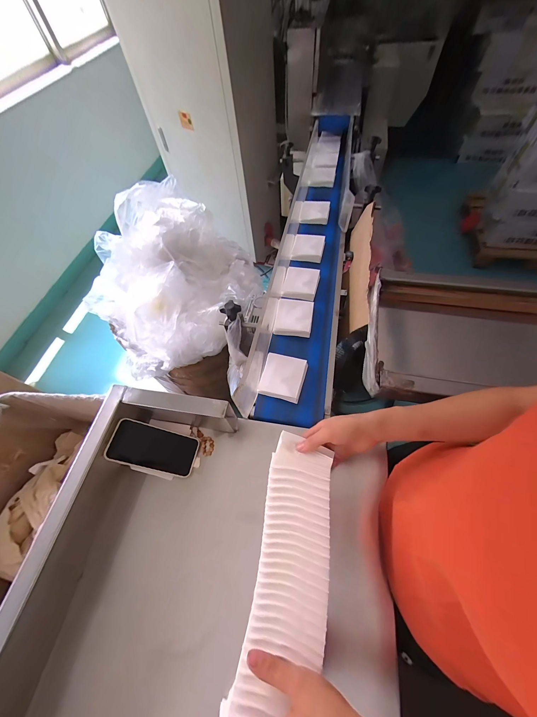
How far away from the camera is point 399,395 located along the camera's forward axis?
1.583 ft

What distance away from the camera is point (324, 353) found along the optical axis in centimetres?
62.1

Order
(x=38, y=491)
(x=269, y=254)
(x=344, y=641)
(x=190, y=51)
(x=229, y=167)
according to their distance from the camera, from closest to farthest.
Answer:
(x=344, y=641) → (x=38, y=491) → (x=190, y=51) → (x=229, y=167) → (x=269, y=254)

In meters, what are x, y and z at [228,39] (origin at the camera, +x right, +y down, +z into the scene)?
(-0.153, -1.215, 1.001)

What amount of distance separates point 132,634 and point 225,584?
0.148 m

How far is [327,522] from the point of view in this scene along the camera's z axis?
37.4 centimetres

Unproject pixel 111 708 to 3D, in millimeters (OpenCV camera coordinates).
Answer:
(-219, 486, 365)

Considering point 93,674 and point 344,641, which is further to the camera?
point 344,641

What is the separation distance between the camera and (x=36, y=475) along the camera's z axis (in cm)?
79.0

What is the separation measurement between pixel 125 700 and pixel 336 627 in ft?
1.124

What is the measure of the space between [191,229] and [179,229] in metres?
0.045

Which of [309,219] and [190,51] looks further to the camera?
[190,51]

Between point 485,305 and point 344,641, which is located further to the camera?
point 485,305

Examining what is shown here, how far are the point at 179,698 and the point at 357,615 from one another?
1.020 ft

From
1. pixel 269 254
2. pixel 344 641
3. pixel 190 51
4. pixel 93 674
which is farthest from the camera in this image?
pixel 269 254

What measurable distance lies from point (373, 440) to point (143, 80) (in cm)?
197.4

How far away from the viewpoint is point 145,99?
4.737 ft

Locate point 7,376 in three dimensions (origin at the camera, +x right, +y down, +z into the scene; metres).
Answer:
(-1.327, 0.093, 1.332)

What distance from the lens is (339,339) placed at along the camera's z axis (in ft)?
2.293

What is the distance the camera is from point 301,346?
0.629 metres

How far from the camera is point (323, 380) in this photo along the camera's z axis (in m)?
0.585

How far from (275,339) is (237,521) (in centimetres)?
38.8

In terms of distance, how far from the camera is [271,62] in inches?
46.85
